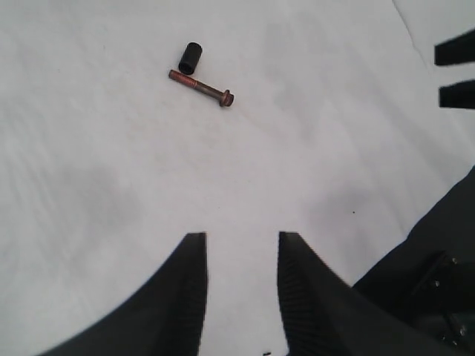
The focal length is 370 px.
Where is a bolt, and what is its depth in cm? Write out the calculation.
Location: (225, 98)
Opposite edges: (170, 70), (232, 102)
Apparent span = √((232 - 170)² + (102 - 70)²) = 70 px
Actual span ≈ 7.3 cm
Depth = focal length × actual span / apparent span = 370 × 7.3 / 70 = 38.6 cm
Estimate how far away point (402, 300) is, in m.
0.445
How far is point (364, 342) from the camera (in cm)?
6.2
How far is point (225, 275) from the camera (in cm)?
33.1
